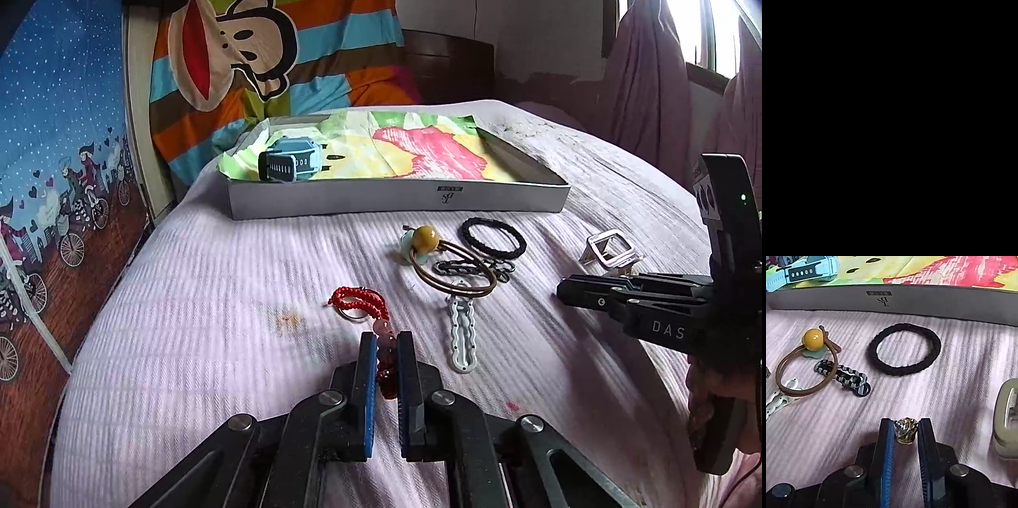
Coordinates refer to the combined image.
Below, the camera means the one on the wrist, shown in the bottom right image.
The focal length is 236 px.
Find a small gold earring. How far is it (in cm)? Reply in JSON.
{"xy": [906, 429], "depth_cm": 12.0}
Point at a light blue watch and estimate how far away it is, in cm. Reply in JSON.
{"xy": [805, 274], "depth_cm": 25.5}
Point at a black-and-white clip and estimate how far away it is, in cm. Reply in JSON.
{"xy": [847, 377], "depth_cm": 16.3}
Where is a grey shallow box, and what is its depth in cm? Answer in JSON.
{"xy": [947, 306], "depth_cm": 18.3}
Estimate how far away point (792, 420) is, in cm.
14.2
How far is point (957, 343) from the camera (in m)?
0.172
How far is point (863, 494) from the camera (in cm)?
6.7
